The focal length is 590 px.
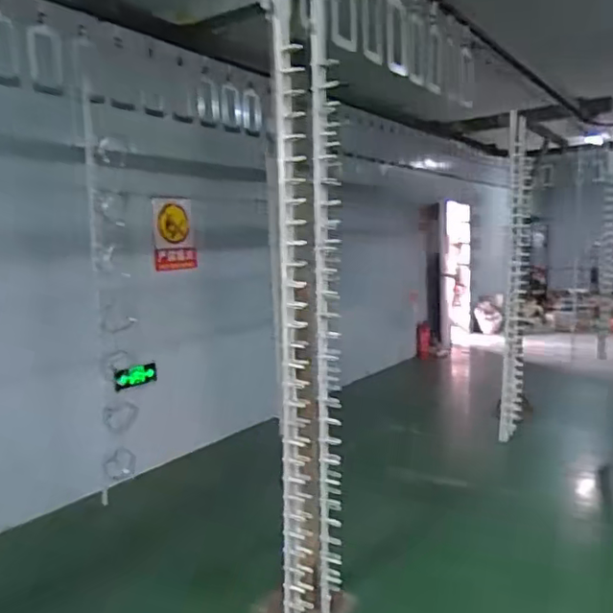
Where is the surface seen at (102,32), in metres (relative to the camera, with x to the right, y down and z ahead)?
(-0.675, -0.905, 1.969)

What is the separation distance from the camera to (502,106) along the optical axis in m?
2.551

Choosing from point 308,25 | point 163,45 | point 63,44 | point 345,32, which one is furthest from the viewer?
point 163,45

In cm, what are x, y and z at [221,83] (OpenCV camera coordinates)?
(-35.2, -91.5, 245.1)

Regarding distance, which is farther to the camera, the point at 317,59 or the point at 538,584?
the point at 538,584

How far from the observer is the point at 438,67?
197.5cm

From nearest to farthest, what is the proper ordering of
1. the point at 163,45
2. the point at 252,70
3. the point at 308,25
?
the point at 308,25
the point at 163,45
the point at 252,70

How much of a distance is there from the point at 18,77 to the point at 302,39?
0.943m

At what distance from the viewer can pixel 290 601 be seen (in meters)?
1.431

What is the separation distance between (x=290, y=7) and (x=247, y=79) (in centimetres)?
124.4

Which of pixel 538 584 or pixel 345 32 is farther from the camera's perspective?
pixel 538 584

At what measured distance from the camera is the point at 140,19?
2.112 m

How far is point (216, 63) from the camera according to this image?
7.929 ft

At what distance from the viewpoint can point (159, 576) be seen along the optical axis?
5.088ft

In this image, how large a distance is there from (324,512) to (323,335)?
46.9cm

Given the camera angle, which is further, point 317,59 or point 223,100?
point 223,100

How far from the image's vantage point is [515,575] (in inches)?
79.29

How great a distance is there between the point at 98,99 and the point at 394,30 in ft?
3.191

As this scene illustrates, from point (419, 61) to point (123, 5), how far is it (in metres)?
1.025

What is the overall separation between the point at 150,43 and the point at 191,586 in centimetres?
183.0

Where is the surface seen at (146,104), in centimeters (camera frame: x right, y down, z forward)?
(-58.1, -73.3, 215.6)

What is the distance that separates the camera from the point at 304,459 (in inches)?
53.84

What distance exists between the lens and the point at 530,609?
1970mm
